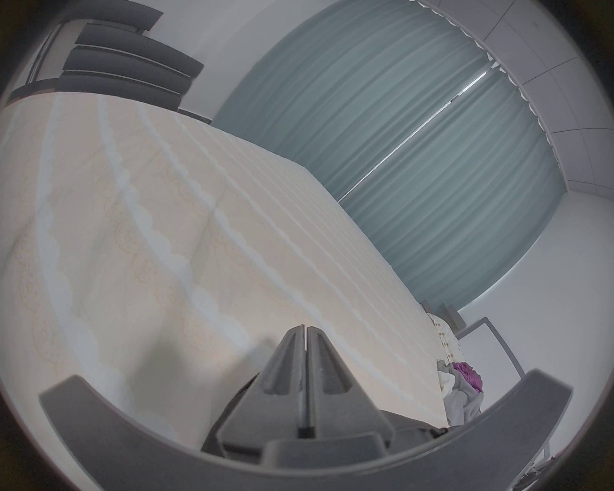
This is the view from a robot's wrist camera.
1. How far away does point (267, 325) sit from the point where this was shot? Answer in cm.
It's roughly 12.7cm from the lens.
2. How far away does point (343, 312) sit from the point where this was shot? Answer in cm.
It's roughly 22.8cm from the lens.
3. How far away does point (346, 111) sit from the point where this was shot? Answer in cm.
It's roughly 113.2cm from the lens.
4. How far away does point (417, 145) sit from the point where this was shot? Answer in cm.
It's roughly 105.2cm from the lens.
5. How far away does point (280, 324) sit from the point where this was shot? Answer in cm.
It's roughly 13.6cm from the lens.
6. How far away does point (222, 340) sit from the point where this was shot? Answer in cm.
It's roughly 9.3cm from the lens.
